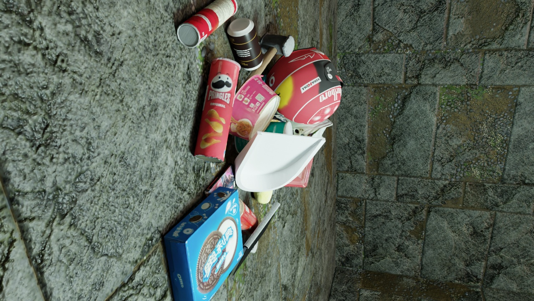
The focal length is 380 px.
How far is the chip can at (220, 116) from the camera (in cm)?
87.7
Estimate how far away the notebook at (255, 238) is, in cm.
113.0
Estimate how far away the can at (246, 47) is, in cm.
102.0
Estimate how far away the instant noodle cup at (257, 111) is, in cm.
99.2
